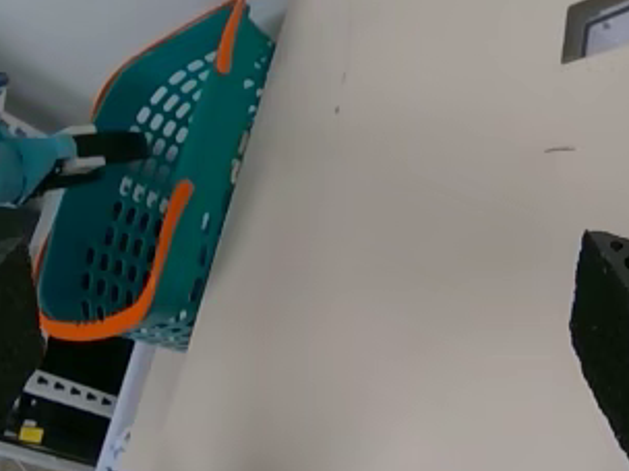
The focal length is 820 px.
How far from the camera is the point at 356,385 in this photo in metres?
0.574

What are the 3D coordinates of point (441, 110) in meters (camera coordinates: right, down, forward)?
(0.100, -0.097, 0.633)

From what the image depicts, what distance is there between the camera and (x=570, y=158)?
51.8 centimetres

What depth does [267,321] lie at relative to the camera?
0.683m

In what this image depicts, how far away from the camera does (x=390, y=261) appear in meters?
0.603

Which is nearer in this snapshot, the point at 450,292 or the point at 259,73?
the point at 450,292

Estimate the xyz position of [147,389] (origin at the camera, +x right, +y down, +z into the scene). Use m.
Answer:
(-0.167, 0.156, 0.823)

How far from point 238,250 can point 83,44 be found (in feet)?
2.184

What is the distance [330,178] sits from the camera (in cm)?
70.2

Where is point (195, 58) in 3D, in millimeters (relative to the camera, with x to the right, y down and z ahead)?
(-141, -210, 987)

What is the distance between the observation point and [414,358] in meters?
0.545

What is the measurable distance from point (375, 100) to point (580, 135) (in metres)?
0.223

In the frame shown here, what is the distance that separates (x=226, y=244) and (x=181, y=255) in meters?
0.045

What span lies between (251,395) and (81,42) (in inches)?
31.80

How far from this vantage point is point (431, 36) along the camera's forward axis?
68.2 centimetres

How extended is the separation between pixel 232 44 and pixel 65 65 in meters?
0.614

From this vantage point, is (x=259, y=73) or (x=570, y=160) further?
(x=259, y=73)

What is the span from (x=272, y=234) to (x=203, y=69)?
0.346m

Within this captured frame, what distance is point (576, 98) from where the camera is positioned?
21.07 inches

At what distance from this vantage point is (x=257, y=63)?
0.868 metres
